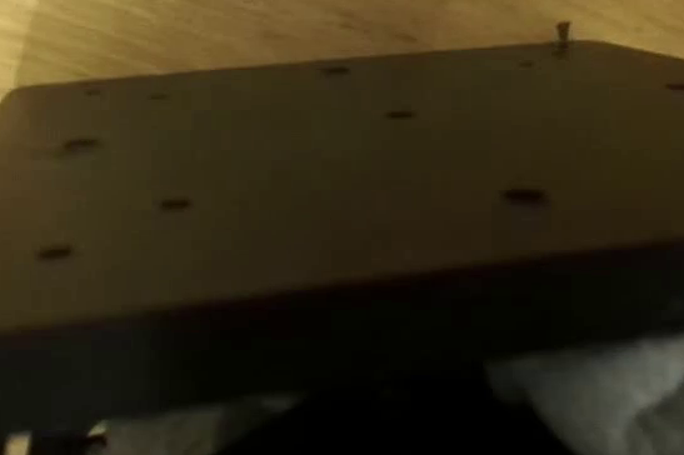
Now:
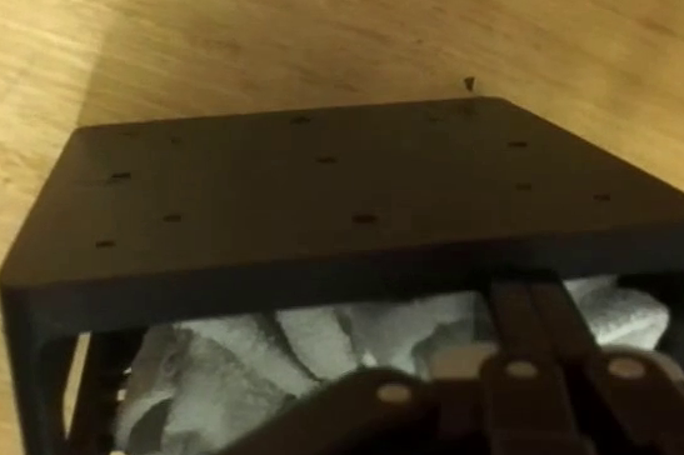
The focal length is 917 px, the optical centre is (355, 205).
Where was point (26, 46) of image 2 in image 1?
out of view
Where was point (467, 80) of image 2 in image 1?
[560, 26]
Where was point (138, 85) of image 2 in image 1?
[114, 34]
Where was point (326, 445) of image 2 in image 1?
on the gripper
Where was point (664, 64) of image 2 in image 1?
out of view
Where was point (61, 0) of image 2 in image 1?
out of view
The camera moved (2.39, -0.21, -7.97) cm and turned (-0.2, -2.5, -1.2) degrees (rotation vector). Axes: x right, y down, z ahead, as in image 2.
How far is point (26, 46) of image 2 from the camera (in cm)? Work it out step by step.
Same point in image 1: out of view, so can't triangulate
Depth by eye ≈ 27.2 cm
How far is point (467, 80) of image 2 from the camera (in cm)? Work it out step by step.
Same point in image 1: (560, 26)
Lens distortion: small
With the camera's turn undone = (560, 26) rotated by (0.2, 2.5, 1.2) degrees = (606, 26)
Shift in x = 606 - 467 = 139 px
Pixels from centre = 606 - 355 = 251 px
Depth = (focal length · move right - pixels from centre · move ahead) / shift = (917 · 2.39 - 251 · (-7.97)) / 139 = (2191.63 - (-2000.47)) / 139 = 4192.1 / 139 = 30.2 cm
